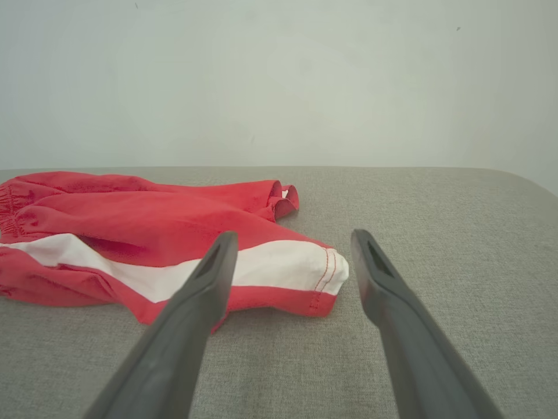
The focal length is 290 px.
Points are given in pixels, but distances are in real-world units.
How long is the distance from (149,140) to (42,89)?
24.5cm

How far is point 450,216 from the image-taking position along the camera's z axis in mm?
305

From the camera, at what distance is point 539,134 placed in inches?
21.99

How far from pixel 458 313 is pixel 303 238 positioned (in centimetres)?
13.0

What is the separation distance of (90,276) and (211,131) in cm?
49.6

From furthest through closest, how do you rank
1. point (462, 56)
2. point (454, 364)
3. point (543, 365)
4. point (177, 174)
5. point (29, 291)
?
point (462, 56)
point (177, 174)
point (29, 291)
point (543, 365)
point (454, 364)

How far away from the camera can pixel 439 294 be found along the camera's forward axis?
8.31 inches

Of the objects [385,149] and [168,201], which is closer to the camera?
[168,201]

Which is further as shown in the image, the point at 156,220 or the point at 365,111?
the point at 365,111

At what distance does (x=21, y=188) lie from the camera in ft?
1.071

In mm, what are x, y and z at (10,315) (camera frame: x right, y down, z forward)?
(-208, 82, 223)

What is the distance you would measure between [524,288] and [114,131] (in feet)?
2.549

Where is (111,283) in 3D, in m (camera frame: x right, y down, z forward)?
(-0.117, 0.052, 0.205)

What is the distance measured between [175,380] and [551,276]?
0.307 m

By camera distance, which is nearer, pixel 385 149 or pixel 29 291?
pixel 29 291

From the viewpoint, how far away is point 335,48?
1.819ft

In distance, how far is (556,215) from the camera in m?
0.309

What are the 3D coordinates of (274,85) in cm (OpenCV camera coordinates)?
(-0.7, -24.9, 59.6)

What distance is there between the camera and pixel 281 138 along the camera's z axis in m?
0.639

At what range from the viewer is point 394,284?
3.18 inches

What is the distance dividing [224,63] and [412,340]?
632 millimetres

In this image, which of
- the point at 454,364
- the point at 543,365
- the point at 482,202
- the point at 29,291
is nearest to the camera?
the point at 454,364

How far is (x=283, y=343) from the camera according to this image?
0.188 metres
